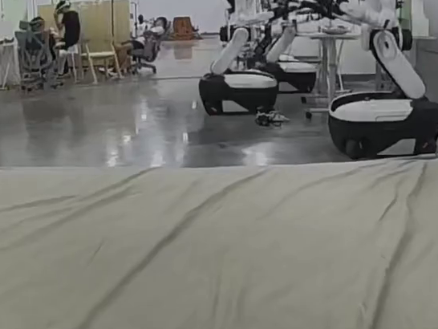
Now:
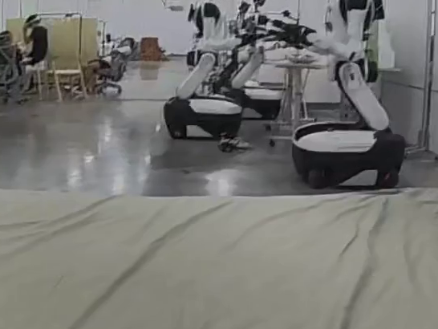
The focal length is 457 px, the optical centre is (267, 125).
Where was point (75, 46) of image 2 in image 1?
[107, 28]
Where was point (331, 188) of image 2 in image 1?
[369, 156]
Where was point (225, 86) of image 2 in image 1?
[260, 60]
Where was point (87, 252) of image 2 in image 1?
[124, 223]
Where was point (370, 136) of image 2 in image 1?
[406, 104]
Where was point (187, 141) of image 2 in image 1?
[223, 117]
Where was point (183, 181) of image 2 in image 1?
[220, 155]
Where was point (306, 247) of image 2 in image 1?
[344, 212]
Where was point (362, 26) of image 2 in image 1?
out of view
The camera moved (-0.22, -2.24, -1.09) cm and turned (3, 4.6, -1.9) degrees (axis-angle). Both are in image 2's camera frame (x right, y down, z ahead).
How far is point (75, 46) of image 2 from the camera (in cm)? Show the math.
Match in image 1: (107, 28)
Lens distortion: too large to triangulate
Depth by eye ≈ 748.4 cm
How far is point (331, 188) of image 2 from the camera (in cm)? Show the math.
Match in image 1: (369, 156)
Lens distortion: small
Without the rotation = (369, 156) rotated by (-3, -4.6, 1.9) degrees = (330, 182)
Disparity in y = 182 - 188 = -6 px, too small to triangulate
Depth by eye ≈ 283.1 cm
